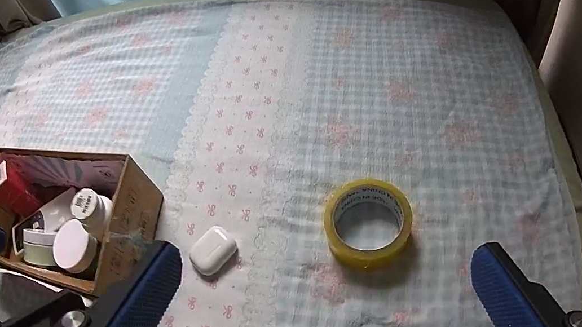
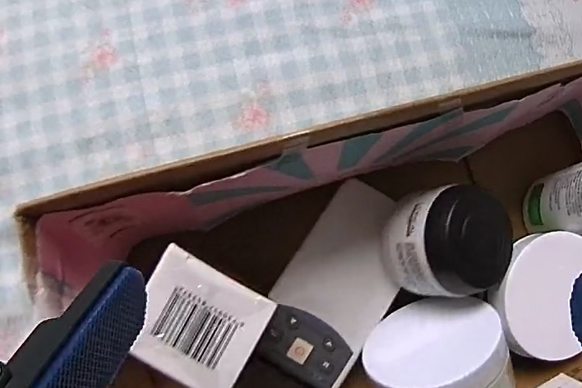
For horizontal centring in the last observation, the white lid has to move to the left.
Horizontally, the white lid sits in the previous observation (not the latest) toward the left.
